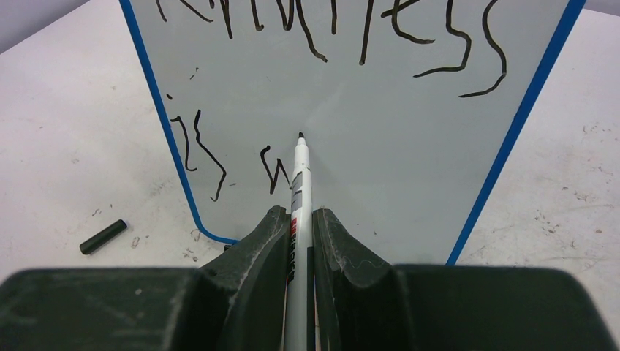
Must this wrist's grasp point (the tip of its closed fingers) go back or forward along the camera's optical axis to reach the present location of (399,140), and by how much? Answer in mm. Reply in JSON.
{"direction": "forward", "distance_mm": 31}

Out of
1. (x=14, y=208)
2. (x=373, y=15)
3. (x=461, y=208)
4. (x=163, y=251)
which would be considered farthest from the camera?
(x=14, y=208)

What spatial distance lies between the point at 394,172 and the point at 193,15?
14.2 centimetres

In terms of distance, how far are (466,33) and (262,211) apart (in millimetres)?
175

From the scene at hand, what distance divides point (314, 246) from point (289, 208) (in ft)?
0.387

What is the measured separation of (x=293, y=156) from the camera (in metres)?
0.205

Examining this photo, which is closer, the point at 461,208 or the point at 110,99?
the point at 461,208

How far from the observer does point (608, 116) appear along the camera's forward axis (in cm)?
34.7

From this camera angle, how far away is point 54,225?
1.044 ft

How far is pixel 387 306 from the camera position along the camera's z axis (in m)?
0.034

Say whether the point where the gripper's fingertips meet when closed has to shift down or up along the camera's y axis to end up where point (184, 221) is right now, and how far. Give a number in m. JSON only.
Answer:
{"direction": "down", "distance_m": 0.028}

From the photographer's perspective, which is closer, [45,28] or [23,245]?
[23,245]

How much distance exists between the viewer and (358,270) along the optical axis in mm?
74

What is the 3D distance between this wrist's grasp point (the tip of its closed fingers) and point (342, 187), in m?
0.070

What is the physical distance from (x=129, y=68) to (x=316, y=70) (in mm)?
397

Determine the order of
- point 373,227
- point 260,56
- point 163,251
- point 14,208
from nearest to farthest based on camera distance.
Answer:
point 260,56 → point 373,227 → point 163,251 → point 14,208

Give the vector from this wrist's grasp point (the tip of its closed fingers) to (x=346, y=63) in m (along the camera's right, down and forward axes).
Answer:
(0.023, -0.074, 0.010)

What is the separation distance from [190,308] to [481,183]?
194 mm

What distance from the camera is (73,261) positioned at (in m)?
0.296

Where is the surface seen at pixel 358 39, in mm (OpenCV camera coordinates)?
(24, -65, 151)

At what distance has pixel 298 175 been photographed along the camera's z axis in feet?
0.529

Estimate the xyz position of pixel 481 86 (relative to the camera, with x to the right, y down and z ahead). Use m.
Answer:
(0.084, -0.043, 0.152)

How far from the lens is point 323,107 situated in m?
0.177

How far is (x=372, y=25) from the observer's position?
0.146 metres

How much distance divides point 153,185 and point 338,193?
8.67 inches

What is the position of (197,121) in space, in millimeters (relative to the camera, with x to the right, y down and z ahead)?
(-70, -34, 202)

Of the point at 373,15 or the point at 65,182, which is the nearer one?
the point at 373,15
